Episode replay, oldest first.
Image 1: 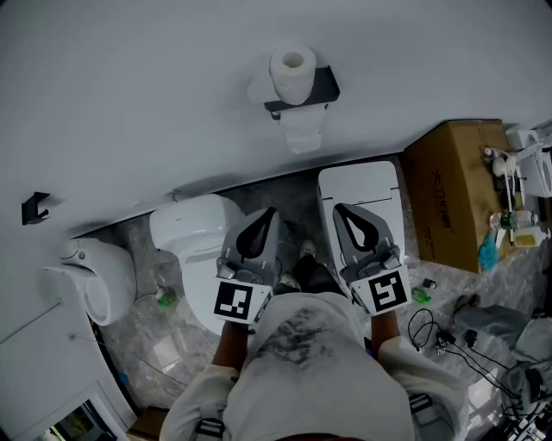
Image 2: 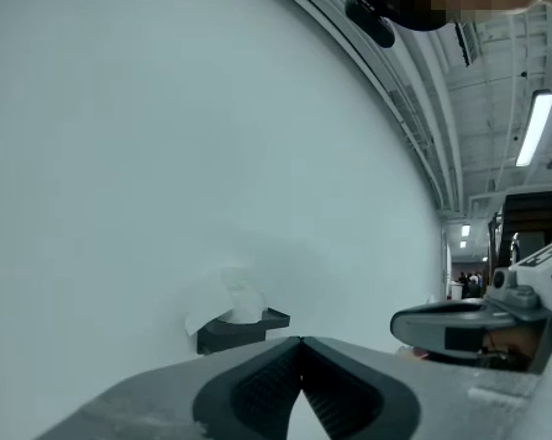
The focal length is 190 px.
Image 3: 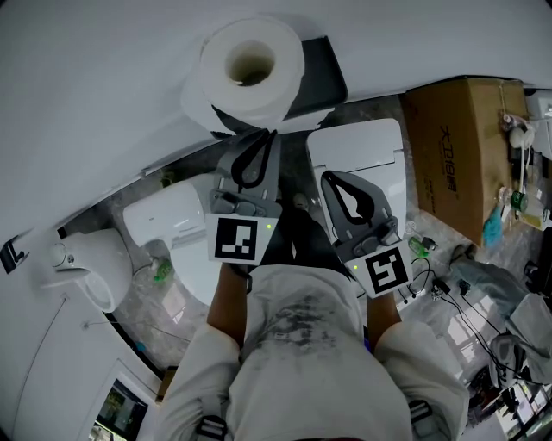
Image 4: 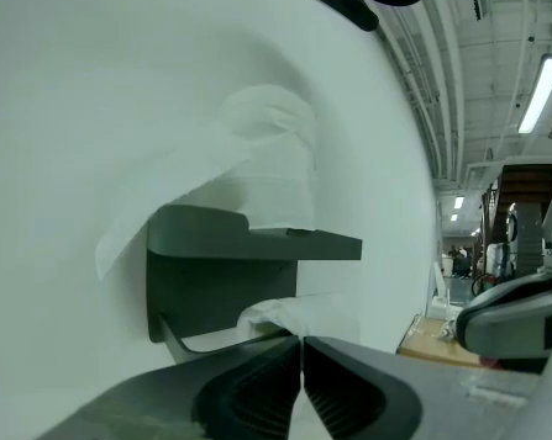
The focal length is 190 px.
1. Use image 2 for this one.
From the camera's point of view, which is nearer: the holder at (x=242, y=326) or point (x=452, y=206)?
The holder at (x=242, y=326).
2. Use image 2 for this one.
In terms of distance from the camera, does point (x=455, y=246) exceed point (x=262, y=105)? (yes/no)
Yes.
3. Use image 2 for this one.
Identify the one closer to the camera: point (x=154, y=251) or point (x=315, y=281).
Point (x=154, y=251).
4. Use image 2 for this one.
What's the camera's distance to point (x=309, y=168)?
61.0 cm.
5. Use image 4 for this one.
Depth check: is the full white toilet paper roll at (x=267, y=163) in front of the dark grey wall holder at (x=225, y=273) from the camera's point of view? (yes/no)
Yes.
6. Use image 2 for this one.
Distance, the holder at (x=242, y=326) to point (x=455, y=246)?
607.6 cm.
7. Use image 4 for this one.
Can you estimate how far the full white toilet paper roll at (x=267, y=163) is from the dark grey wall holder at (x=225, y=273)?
11.4 cm.
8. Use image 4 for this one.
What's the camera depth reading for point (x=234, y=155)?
8.9 cm.
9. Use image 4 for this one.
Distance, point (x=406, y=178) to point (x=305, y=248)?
99.4 cm.
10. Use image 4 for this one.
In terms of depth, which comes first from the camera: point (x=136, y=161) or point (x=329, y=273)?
Point (x=136, y=161).
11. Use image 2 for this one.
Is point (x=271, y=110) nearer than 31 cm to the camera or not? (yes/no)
No.
